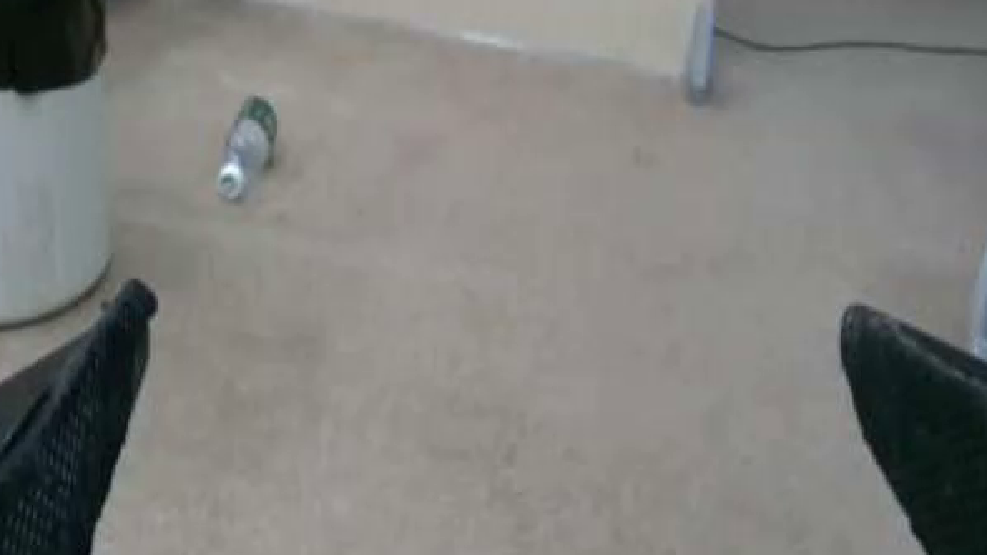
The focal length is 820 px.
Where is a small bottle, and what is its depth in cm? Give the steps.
Pixel: (251, 143)
Edge pixels: (236, 199), (264, 98)
Size in pixels = √((264 - 236)² + (199 - 98)²) = 105 px
Physical size ≈ 13.8 cm
Depth = focal length · physical size / size in pixels = 820 · 13.8 / 105 = 107.8 cm
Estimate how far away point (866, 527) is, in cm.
67.6
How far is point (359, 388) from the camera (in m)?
0.766
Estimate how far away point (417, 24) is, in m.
1.663
